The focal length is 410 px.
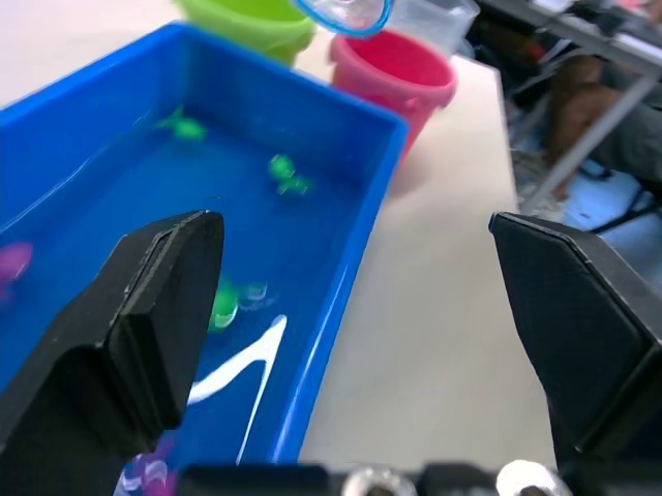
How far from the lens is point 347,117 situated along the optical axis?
292mm

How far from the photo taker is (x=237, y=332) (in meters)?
0.219

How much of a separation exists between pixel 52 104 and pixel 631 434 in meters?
0.266

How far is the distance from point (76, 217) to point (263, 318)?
5.00 inches

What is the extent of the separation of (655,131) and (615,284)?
1369 millimetres

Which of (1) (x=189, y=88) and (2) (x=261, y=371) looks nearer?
(2) (x=261, y=371)

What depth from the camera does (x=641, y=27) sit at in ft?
3.297

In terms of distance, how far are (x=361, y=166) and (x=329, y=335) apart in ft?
0.542

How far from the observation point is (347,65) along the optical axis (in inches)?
12.04

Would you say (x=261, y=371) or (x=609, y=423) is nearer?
(x=609, y=423)

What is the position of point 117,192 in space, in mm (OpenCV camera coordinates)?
(-137, -36, 260)

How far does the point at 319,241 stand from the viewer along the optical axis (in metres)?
0.284

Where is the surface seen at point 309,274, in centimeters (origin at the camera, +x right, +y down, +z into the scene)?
(-1.3, 1.7, 26.1)

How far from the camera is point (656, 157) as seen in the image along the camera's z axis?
111.6 cm

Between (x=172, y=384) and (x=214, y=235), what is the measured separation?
36 mm

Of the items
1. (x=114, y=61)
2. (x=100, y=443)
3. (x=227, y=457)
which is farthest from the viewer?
(x=114, y=61)

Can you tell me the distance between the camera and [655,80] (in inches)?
37.05

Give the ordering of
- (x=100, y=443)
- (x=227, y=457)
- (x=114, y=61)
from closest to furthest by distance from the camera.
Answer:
1. (x=100, y=443)
2. (x=227, y=457)
3. (x=114, y=61)

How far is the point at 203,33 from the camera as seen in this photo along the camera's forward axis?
0.283 meters

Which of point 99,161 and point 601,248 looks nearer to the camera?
point 601,248

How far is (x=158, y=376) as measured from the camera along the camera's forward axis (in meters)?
0.064

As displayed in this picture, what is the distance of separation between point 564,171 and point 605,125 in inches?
6.63

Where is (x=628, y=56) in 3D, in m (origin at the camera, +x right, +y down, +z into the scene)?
(0.677, -0.436, 0.912)
